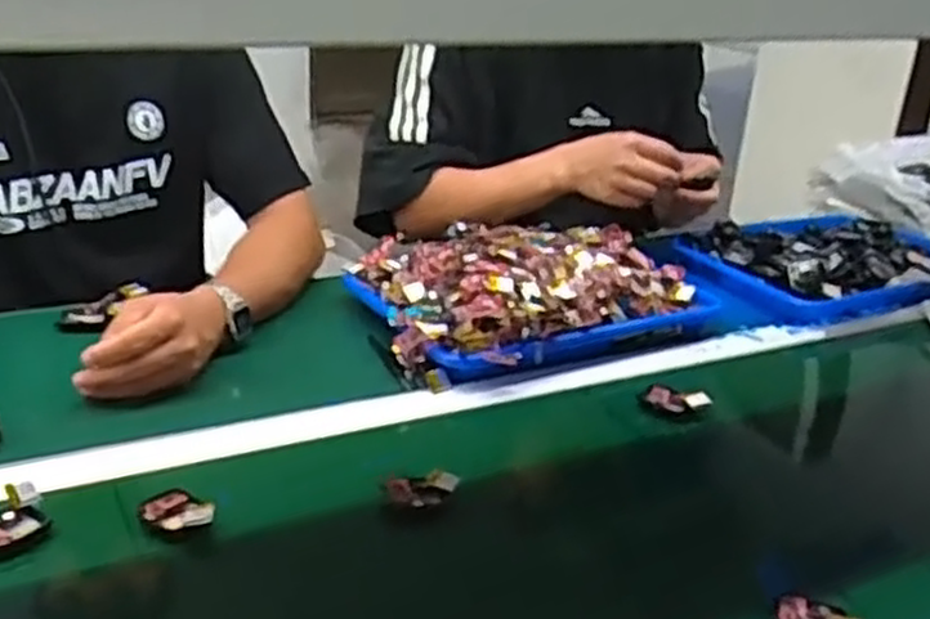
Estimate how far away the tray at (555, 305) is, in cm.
97.1
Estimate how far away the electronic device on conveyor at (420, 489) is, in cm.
69.8
